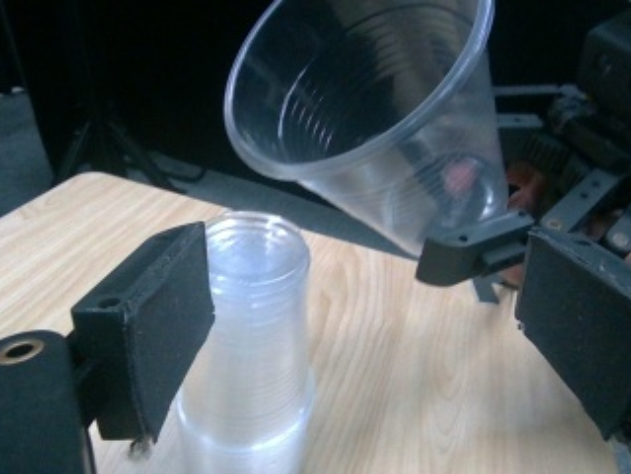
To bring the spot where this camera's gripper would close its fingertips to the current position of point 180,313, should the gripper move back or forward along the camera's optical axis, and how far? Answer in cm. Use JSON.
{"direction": "back", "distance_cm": 2.9}

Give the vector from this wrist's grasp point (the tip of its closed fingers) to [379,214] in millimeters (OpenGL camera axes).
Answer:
(6, 14, -9)

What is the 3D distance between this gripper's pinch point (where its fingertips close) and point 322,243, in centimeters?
36.7

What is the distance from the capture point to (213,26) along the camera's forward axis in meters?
1.315

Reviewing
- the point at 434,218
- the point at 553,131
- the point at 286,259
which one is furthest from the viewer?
the point at 553,131

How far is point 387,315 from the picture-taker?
1.319ft

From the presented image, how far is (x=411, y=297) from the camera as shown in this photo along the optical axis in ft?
1.396

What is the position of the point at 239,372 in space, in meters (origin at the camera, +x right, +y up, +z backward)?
(-0.031, -0.055, -0.175)

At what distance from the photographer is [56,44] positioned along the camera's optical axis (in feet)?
4.067

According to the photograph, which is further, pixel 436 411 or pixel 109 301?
pixel 436 411

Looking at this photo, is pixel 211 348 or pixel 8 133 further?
pixel 8 133

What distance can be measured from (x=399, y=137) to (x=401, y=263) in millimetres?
388

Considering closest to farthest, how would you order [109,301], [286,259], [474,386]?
[109,301]
[286,259]
[474,386]

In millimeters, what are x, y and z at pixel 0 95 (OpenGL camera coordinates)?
(-1535, 689, -2113)

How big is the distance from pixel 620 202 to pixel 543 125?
46 mm

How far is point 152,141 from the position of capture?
5.324 ft

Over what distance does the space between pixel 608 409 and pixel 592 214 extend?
4.42 inches

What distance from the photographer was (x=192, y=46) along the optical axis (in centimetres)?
137.0

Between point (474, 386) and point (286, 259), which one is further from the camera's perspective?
point (474, 386)

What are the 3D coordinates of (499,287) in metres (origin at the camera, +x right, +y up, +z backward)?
(0.197, -0.054, -0.450)

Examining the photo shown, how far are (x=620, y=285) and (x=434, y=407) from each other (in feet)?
0.944

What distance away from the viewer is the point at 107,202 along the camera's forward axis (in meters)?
0.501

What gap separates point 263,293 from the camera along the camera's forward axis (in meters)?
0.157

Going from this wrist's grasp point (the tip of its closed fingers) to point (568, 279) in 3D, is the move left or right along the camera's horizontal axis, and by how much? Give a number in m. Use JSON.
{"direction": "right", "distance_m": 0.036}

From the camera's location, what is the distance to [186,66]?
1.413 metres

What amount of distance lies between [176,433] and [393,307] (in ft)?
0.715

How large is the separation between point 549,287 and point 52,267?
434mm
